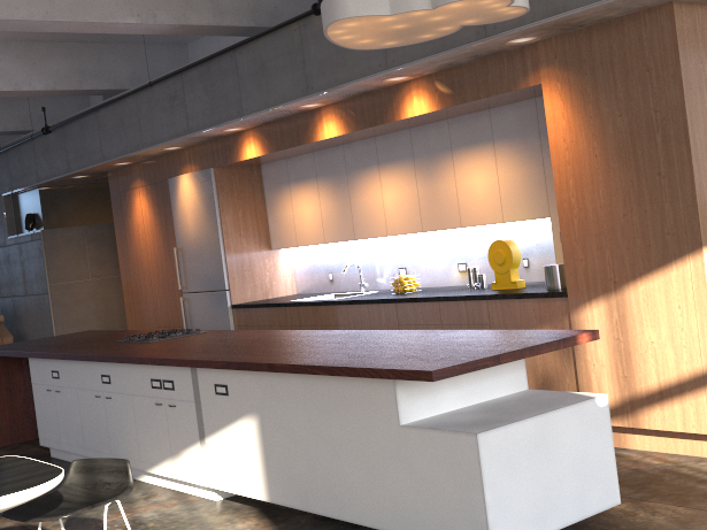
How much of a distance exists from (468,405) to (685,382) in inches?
65.4

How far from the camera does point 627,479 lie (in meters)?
5.84

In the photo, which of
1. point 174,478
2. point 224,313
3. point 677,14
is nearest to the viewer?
point 677,14

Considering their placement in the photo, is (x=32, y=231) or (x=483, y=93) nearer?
(x=483, y=93)

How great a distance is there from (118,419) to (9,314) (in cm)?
733

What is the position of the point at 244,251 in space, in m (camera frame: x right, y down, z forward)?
(-1.11, -0.14, 10.44)

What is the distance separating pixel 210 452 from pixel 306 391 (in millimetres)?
1266

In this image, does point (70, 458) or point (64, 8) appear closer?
point (64, 8)

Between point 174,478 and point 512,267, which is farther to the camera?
point 512,267

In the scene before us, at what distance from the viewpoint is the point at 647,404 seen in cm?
632

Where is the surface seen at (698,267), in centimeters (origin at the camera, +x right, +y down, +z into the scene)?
(202, 1, 590)

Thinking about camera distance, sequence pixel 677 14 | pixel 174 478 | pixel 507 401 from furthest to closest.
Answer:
pixel 174 478 → pixel 677 14 → pixel 507 401

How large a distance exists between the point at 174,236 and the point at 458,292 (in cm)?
427

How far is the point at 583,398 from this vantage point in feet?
16.4

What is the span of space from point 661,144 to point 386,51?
2.13 m

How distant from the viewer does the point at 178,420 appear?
6.81m

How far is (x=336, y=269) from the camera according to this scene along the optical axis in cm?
1016

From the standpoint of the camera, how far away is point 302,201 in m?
10.1

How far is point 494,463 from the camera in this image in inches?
179

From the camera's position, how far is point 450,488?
4678mm

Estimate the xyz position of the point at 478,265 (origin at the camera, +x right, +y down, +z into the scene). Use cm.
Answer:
(105, 0, 852)

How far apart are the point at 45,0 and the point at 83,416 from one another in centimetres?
322

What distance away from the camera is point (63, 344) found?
900 centimetres
